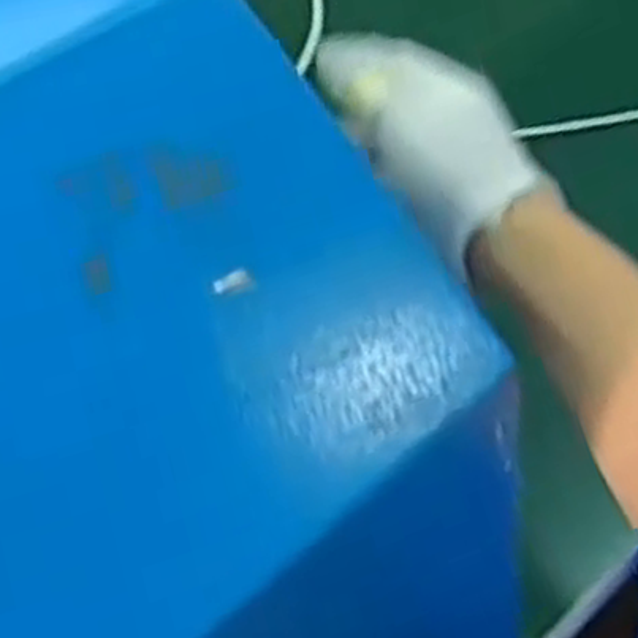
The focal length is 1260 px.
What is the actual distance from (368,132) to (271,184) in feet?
0.59

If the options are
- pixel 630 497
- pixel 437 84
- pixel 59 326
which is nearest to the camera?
pixel 59 326

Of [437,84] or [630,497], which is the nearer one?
[630,497]

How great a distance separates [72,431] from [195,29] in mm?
109

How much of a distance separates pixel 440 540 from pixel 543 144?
0.44 metres

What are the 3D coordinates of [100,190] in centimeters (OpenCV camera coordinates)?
(-5.5, -3.3, 32.2)

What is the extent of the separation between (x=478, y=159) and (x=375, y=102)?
0.186 ft

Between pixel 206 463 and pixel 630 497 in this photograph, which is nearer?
pixel 206 463

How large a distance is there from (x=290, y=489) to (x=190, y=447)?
2.8 centimetres

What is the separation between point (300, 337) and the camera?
1.084ft

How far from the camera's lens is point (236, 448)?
1.056ft

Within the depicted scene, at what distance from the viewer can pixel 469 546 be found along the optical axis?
38.8cm

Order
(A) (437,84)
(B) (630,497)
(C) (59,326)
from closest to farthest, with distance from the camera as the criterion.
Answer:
(C) (59,326) → (B) (630,497) → (A) (437,84)

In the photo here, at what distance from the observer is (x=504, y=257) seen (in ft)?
1.49

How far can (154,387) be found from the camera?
0.32m

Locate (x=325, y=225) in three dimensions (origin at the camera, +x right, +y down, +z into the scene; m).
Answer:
(0.002, -0.025, 0.336)

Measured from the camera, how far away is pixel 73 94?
322 millimetres

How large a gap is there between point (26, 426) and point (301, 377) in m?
0.07

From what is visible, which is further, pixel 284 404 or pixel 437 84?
pixel 437 84

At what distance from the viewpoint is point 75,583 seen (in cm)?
30.7

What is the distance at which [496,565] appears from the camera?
41.5 cm

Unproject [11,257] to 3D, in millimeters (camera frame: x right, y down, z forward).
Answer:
(-74, -15, 312)

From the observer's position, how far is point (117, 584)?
1.015 feet
